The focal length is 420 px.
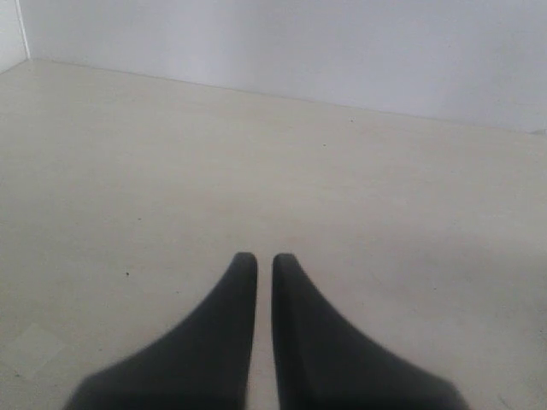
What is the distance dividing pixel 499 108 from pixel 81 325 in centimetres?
61.3

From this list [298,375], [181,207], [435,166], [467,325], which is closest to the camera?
[298,375]

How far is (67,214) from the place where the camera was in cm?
39.8

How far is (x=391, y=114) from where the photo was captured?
658mm

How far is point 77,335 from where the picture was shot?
29.6 cm

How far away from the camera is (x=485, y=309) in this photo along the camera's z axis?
1.147ft

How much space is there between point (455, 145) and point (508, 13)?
180 millimetres

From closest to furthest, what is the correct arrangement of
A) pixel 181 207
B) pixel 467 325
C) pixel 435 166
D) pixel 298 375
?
pixel 298 375 < pixel 467 325 < pixel 181 207 < pixel 435 166

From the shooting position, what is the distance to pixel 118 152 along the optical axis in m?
0.496

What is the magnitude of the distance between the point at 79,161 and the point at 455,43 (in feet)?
1.669

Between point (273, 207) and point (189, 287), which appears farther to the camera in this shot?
point (273, 207)

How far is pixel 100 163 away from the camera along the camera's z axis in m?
0.474

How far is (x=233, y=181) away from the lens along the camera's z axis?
46.9 cm

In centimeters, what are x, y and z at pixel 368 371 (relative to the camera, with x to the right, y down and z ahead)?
(1.4, 2.6, 6.0)

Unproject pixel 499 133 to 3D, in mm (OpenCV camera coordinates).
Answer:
(340, -78, 634)

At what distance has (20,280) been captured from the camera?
1.084 ft

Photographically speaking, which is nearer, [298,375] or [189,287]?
[298,375]

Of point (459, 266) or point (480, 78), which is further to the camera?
point (480, 78)

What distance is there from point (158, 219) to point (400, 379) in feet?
1.210

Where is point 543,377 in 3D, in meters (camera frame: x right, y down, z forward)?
(0.194, 0.137, 0.303)

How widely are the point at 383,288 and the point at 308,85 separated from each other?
1.257 ft

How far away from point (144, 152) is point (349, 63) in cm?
32.5

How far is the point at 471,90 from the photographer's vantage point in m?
0.619
